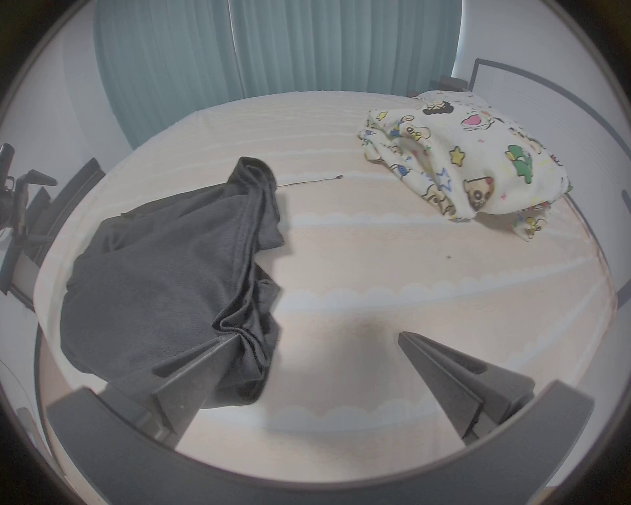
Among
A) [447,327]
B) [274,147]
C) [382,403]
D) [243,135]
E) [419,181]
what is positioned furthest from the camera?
[243,135]

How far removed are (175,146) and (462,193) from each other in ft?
2.127

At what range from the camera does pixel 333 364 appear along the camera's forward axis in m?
0.092

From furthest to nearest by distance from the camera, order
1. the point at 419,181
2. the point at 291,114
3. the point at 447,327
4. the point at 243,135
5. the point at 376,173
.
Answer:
the point at 291,114
the point at 243,135
the point at 376,173
the point at 419,181
the point at 447,327

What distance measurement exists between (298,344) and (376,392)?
5.7 centimetres

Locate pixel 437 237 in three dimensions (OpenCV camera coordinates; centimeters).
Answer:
(11.9, -1.5, 14.5)

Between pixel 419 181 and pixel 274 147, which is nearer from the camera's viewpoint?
pixel 419 181

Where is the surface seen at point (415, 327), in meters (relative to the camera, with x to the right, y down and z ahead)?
(0.070, 0.051, 0.102)

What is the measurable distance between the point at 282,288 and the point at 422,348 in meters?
0.096

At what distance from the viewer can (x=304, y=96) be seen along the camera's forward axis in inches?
24.81

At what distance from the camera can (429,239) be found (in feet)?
0.471

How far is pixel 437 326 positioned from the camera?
10.0 centimetres

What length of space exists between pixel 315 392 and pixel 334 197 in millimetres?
171

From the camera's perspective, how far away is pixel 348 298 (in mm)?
117

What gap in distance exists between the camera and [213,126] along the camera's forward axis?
1.361ft

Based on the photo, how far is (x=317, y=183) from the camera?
0.192m

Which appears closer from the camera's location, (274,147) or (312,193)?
(312,193)

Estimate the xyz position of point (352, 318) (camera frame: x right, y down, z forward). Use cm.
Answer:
(2.5, 4.4, 10.9)

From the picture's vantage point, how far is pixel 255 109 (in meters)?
0.502

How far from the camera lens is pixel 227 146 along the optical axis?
286mm

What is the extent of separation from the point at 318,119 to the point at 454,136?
1.068ft

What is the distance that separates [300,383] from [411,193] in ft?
0.708

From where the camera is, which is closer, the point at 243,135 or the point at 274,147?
the point at 274,147
